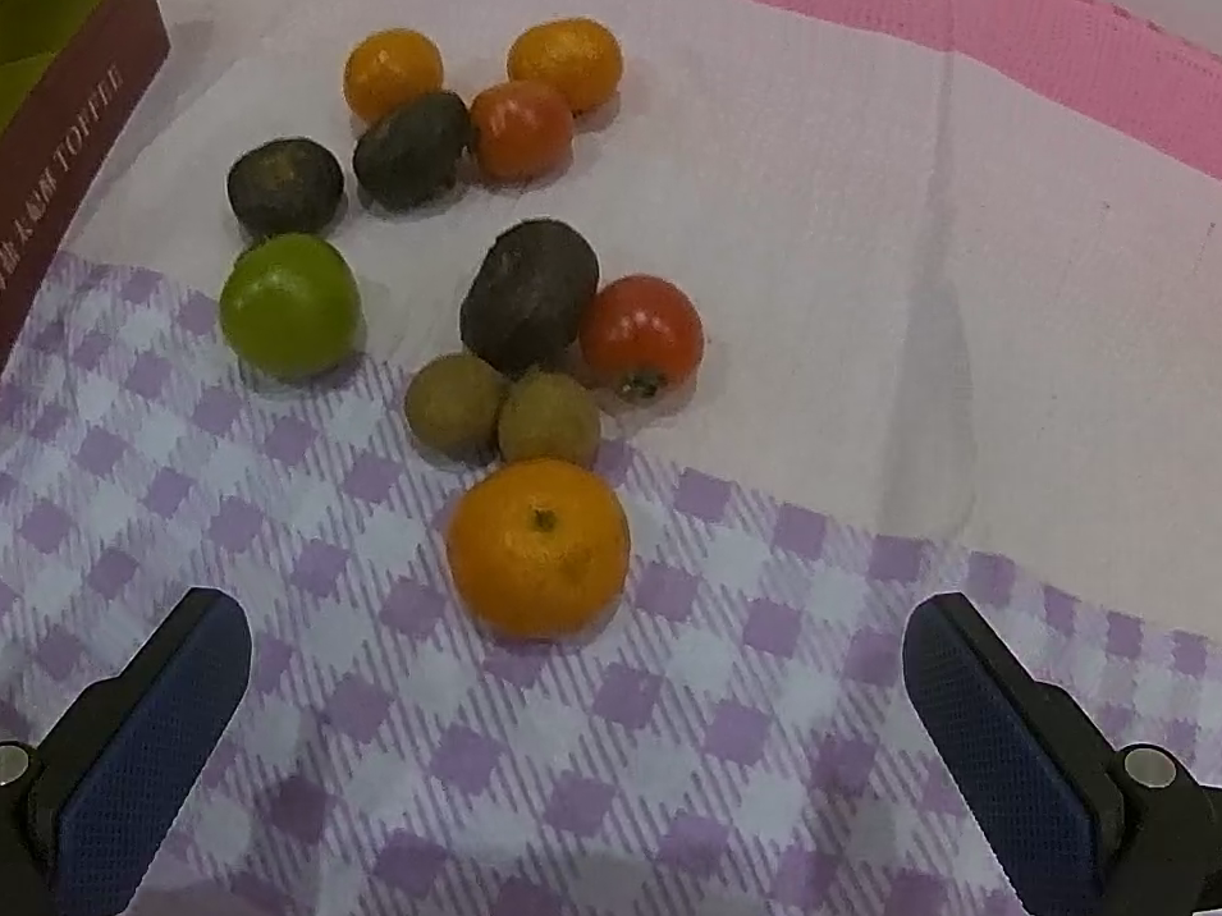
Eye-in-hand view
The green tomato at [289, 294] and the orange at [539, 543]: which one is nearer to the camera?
The orange
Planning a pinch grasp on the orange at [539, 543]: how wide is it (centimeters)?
Approximately 3.7 centimeters
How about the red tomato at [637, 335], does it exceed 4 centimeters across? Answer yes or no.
No
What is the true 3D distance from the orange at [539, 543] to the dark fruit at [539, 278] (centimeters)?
Approximately 6.4 centimeters
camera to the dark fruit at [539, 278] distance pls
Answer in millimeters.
Approximately 183 millimeters
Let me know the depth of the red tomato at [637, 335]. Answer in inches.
Approximately 7.3 inches
